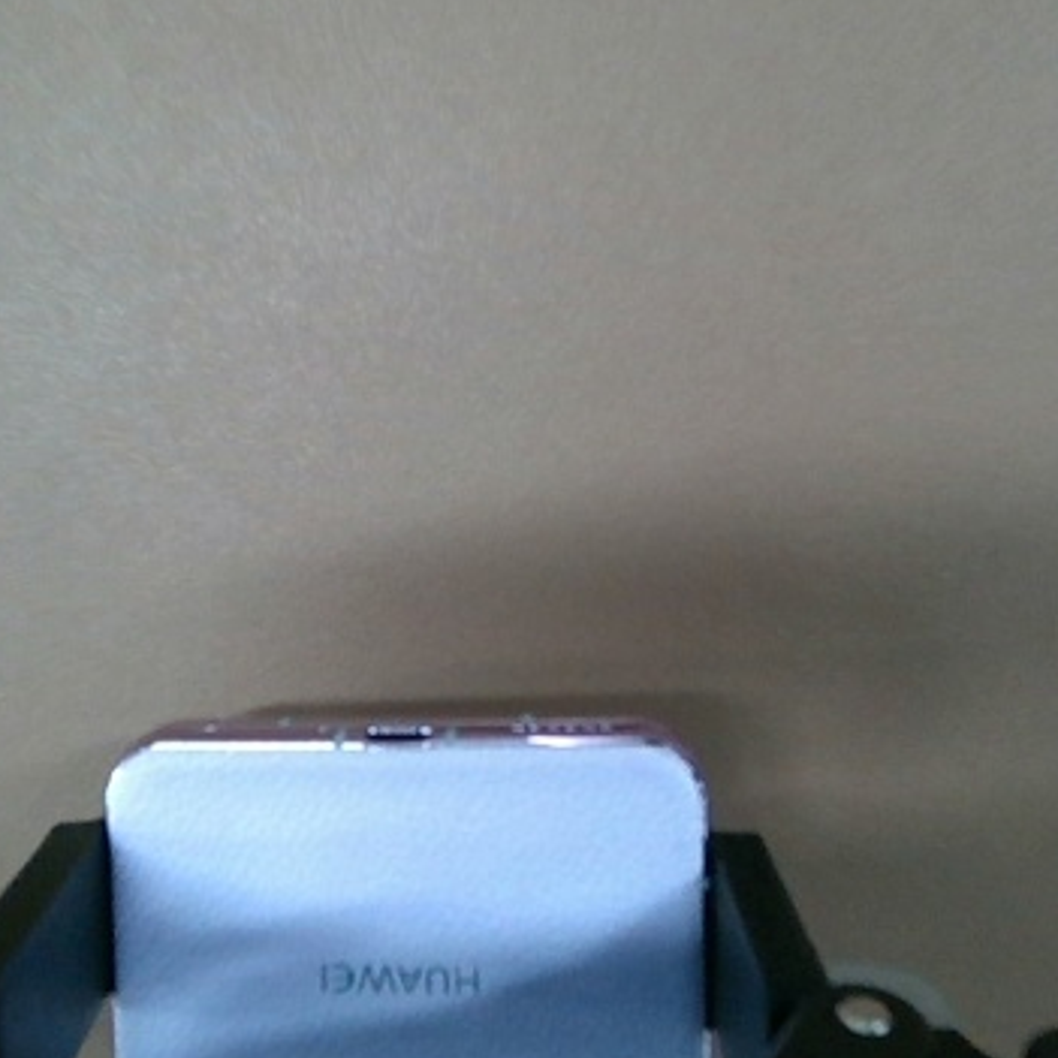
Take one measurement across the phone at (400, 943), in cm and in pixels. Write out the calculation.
Physical size: about 7.3 cm
Edge pixels: (116, 943), (700, 943)
Apparent size = 700 - 116 = 584 px
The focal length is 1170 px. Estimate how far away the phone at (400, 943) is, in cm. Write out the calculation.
Distance = focal length * physical size / apparent size = 1170 * 7.3 / 584 = 14.6 cm
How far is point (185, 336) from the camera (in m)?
0.173
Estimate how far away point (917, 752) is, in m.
0.170
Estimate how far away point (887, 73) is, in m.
0.170
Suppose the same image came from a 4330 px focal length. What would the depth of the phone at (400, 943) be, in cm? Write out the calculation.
Distance = focal length * physical size / apparent size = 4330 * 7.3 / 584 = 54.1 cm
